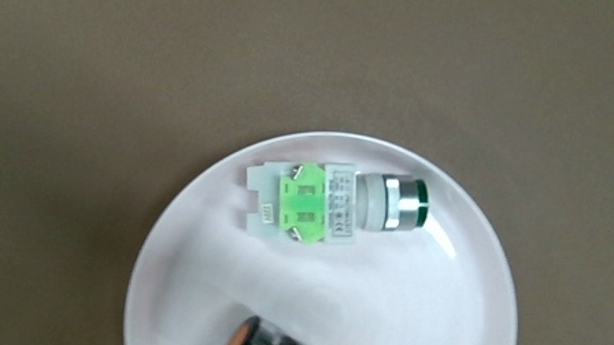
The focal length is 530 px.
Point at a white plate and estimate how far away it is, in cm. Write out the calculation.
Location: (384, 297)
Endpoints: (125, 314), (516, 314)
Size in pixels = 516 - 125 = 391 px
Actual size ~ 18.3 cm
Distance = focal length * actual size / size in pixels = 530 * 18.3 / 391 = 24.8 cm
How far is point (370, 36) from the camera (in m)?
0.263
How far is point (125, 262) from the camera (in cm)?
25.8
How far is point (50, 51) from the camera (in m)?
0.253
